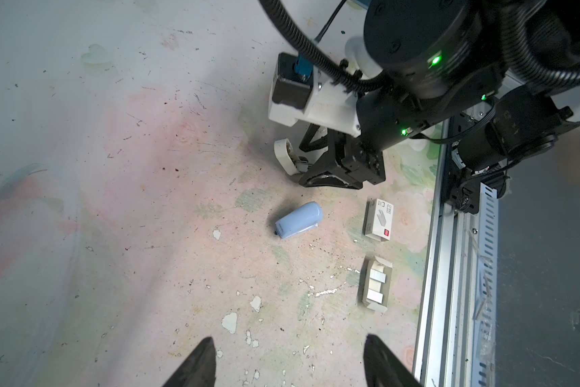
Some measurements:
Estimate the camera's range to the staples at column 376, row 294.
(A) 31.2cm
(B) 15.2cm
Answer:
A
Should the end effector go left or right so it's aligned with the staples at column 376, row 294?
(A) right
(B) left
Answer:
A
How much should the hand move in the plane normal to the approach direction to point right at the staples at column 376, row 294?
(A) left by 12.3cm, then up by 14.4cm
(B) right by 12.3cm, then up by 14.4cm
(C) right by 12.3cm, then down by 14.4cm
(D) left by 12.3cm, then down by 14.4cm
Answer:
C
